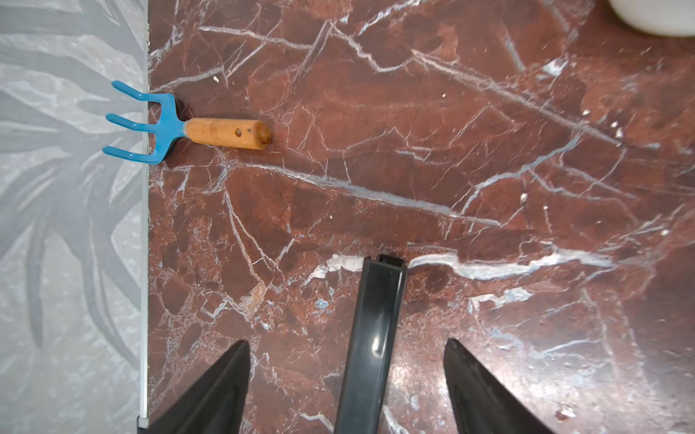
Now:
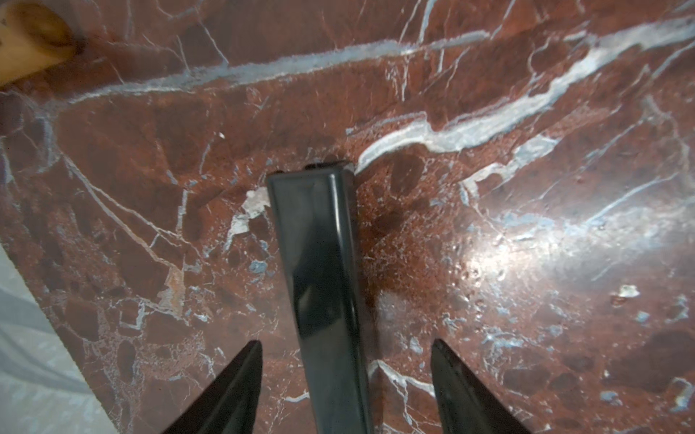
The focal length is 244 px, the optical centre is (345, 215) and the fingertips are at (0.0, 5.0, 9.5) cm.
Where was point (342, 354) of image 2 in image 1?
[373, 385]
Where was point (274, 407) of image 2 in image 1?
[289, 419]
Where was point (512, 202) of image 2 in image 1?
[499, 322]
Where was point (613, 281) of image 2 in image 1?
[558, 400]
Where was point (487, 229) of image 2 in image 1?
[480, 334]
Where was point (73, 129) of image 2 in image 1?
[239, 179]
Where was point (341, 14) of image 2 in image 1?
[422, 184]
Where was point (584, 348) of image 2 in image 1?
out of view
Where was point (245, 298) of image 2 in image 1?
[303, 323]
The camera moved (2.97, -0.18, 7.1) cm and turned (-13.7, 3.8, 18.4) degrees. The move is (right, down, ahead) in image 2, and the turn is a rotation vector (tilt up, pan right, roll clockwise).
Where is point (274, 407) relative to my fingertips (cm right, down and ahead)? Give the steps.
Match in image 1: (289, 419)
Lens distortion: small
Corrected for the turn = (289, 419) rotated by (13.7, -3.8, -18.4) degrees = (331, 345)
Parallax in y = 345 - 407 = -62 px
Pixels from centre = 345 - 215 = 130 px
Depth = (focal length * move down - pixels from centre * move ahead) / parallax = (244 * (-0.18) - 130 * 7.1) / (-62) = (-43.92 - 923) / (-62) = -966.92 / (-62) = 15.6 cm
Right of the camera ≈ -4.6 cm
Down from the camera ≈ 11.6 cm
From the fingertips = (right, down, depth) - fingertips = (-4.6, 11.6, 15.6) - (0.0, 5.0, 9.5) = (-4.6, 6.6, 6.1) cm
Is that point where the fingertips would close? no
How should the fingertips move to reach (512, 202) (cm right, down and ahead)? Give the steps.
Match in image 1: (499, 322)
Lens distortion: small
Corrected for the turn = (499, 322) rotated by (13.7, -3.8, -18.4) degrees = (485, 210)
Parallax in x = 485 - 512 = -27 px
Pixels from centre = 485 - 345 = 140 px
Depth = (focal length * move right - pixels from centre * move ahead) / parallax = (244 * 2.97 - 140 * 7.1) / (-27) = (724.68 - 994) / (-27) = -269.32 / (-27) = 10.0 cm
Right of the camera = (x - centre x) * depth / focal length = (512 - 345) * 10.0 / 244 = 6.8 cm
Down from the camera = (y - centre y) * depth / focal length = (202 - 215) * 10.0 / 244 = -0.5 cm
From the fingertips = (right, down, depth) - fingertips = (6.8, -0.5, 10.0) - (0.0, 5.0, 9.5) = (6.8, -5.5, 0.5) cm
Is that point where the fingertips would close? no
